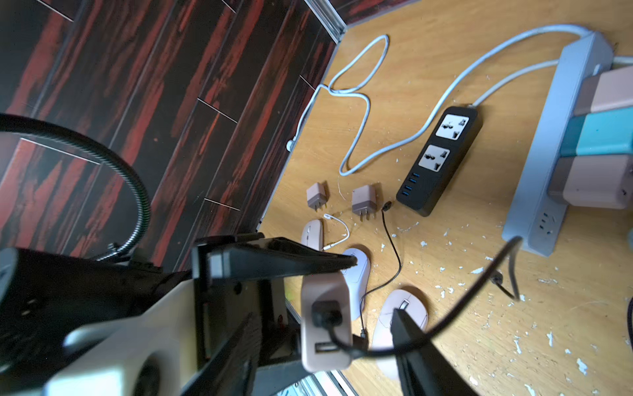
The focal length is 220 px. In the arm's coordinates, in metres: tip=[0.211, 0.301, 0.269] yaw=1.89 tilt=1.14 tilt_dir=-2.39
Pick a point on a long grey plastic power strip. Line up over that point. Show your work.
Long grey plastic power strip: pixel (555, 137)
Spot straight below the gripper: (474, 326)
Error right in the picture ≈ 0.131 m
Error up in the picture ≈ 0.164 m
Picture right, in the arm's axes = (cos(yaw), sin(yaw)) = (cos(1.89), sin(1.89)) = (-0.314, 0.949)
Picture up, in the arm's axes = (-sin(yaw), cos(yaw)) = (-0.949, -0.314)
Move = error right × picture right + error up × picture up = 0.131 × (-0.314, 0.949) + 0.164 × (-0.949, -0.314) = (-0.197, 0.073) m
Goal = tip + move = (0.211, 0.301) + (-0.197, 0.073) = (0.014, 0.374) m
Length of the move = √((-0.197)² + 0.073²) = 0.210 m
Lined up already (within 0.02 m)? 0.210 ≥ 0.02, so no
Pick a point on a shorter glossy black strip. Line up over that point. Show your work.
Shorter glossy black strip: pixel (438, 161)
Spot straight below the gripper: (474, 326)
Error right in the picture ≈ 0.019 m (measured parallel to the ground, though from here the point appears left of the landing spot)
Error up in the picture ≈ 0.198 m
Picture right, in the arm's axes = (cos(yaw), sin(yaw)) = (cos(1.89), sin(1.89)) = (-0.314, 0.949)
Picture up, in the arm's axes = (-sin(yaw), cos(yaw)) = (-0.949, -0.314)
Move = error right × picture right + error up × picture up = 0.019 × (-0.314, 0.949) + 0.198 × (-0.949, -0.314) = (-0.194, -0.044) m
Goal = tip + move = (0.211, 0.301) + (-0.194, -0.044) = (0.017, 0.257) m
Length of the move = √((-0.194)² + (-0.044)²) = 0.199 m
Lined up already (within 0.02 m)? 0.199 ≥ 0.02, so no
